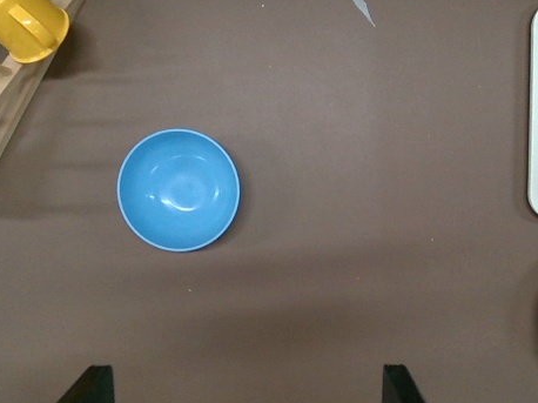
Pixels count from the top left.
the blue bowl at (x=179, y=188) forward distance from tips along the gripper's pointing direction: 37.7 centimetres
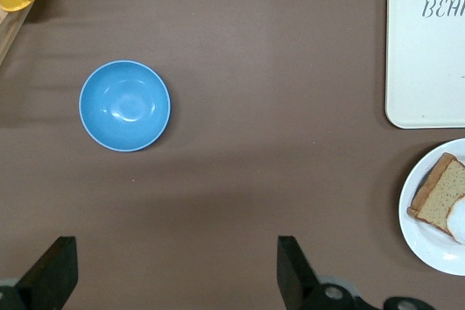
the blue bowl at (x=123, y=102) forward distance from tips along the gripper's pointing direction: 37.6 centimetres
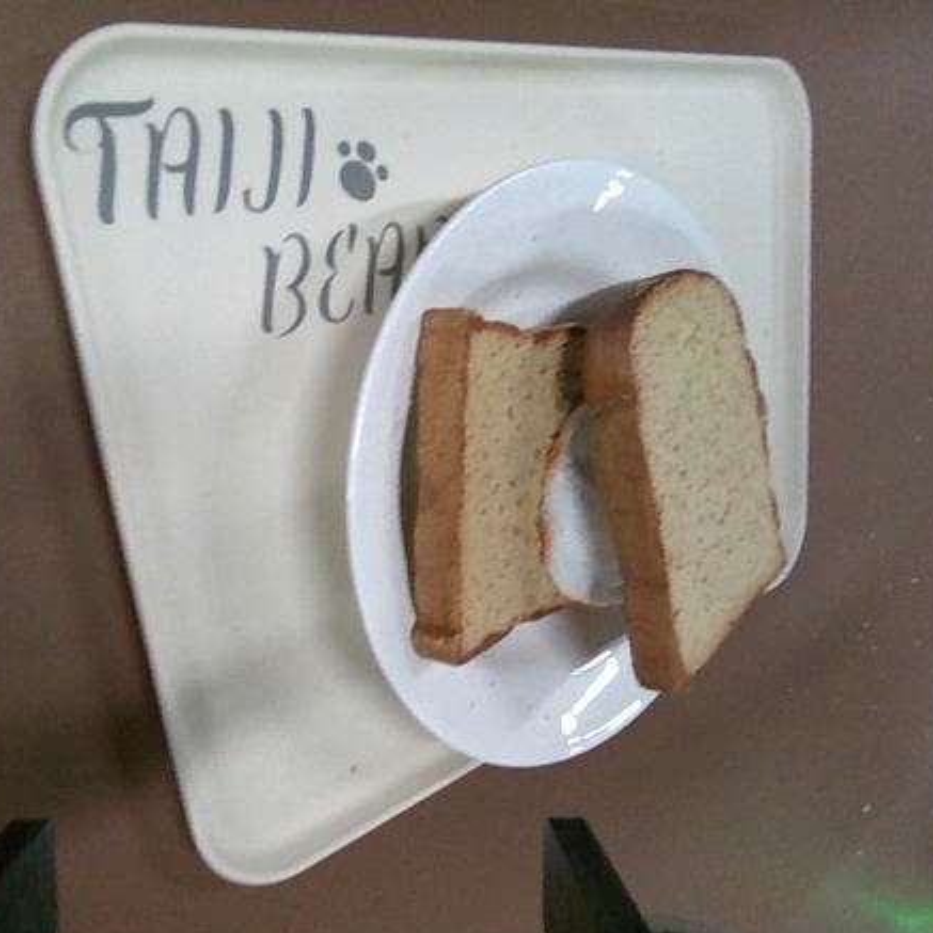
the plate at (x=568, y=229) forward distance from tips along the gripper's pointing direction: 14.2 centimetres
